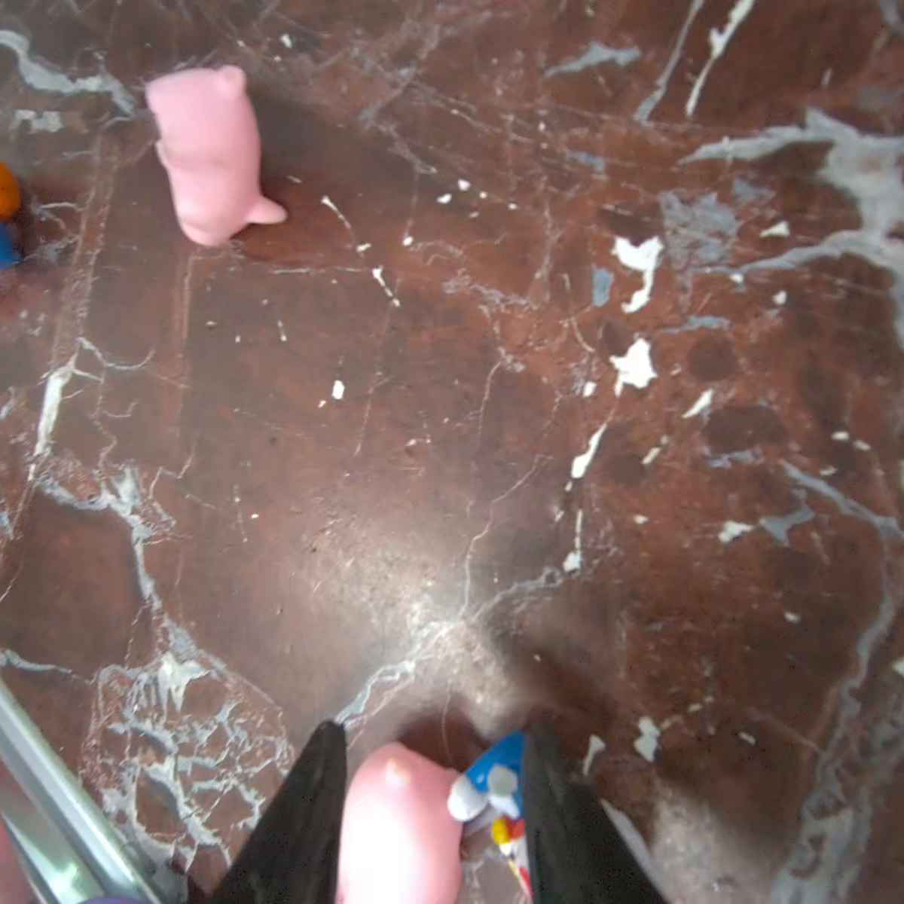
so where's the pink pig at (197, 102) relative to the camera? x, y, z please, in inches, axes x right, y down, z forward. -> -2.4, -3.4, 5.2
